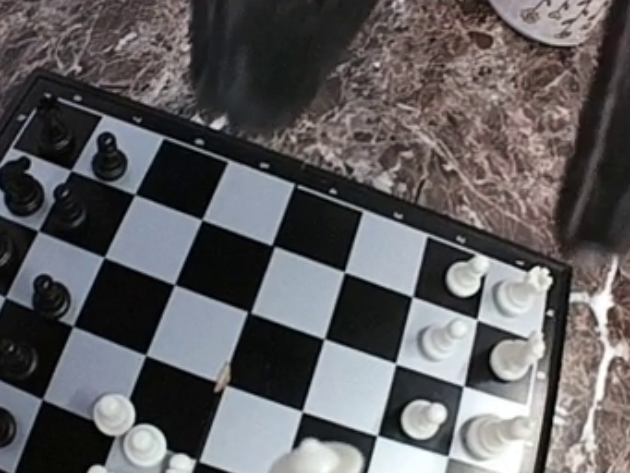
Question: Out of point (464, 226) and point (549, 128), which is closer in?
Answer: point (464, 226)

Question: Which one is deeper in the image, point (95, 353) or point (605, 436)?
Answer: point (605, 436)

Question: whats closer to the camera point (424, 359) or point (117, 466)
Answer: point (117, 466)

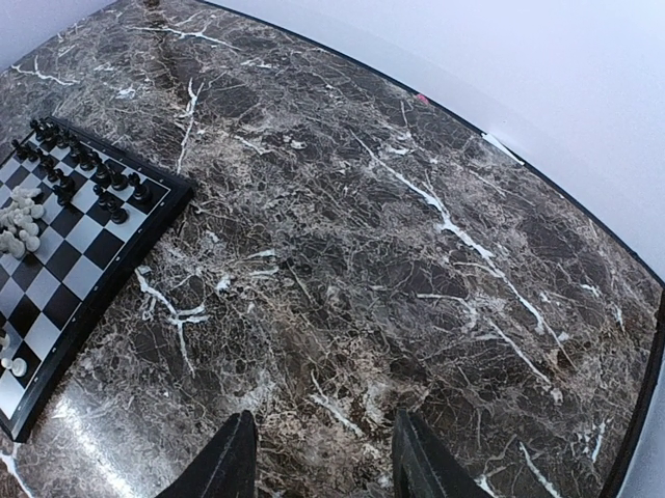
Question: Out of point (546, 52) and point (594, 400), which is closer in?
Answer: point (594, 400)

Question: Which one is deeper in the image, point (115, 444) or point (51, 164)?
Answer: point (51, 164)

